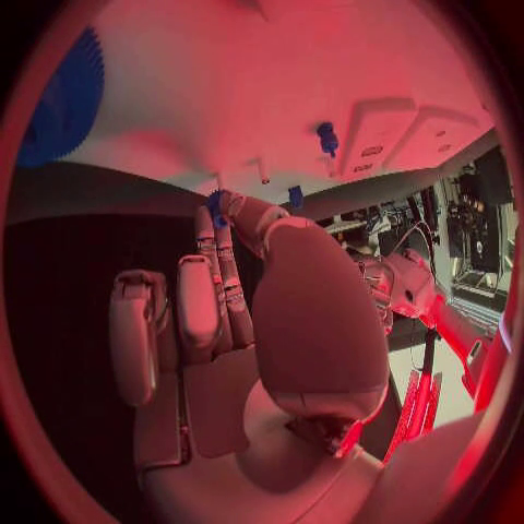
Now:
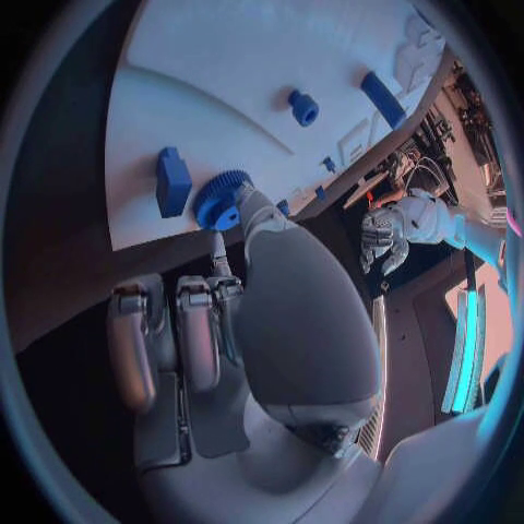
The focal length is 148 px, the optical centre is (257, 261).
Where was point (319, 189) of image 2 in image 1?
[295, 191]
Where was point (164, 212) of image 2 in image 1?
moved
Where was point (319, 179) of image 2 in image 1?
[300, 170]
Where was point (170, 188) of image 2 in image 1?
moved
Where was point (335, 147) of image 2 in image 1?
[348, 114]
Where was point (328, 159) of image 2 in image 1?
[328, 128]
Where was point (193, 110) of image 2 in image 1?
out of view
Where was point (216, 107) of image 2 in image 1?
out of view
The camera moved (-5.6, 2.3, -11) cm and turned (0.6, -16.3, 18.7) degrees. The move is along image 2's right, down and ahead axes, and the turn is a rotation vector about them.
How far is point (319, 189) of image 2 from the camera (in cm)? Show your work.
In image 1: (295, 191)
Lens distortion: too large to triangulate
Estimated depth ≈ 28.7 cm
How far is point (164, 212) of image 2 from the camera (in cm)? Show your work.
In image 1: it moved, so can't triangulate
Estimated depth ≈ 6.5 cm
